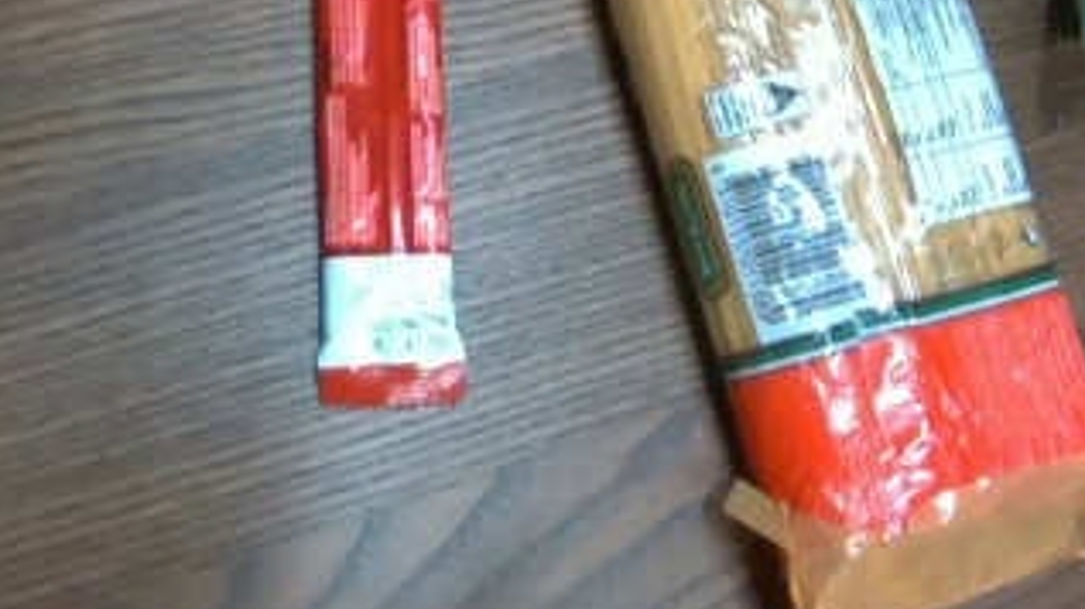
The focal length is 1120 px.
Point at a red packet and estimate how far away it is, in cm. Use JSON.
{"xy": [395, 354], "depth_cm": 25.0}
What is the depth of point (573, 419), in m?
0.262
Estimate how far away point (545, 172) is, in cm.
26.8
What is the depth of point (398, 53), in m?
0.256
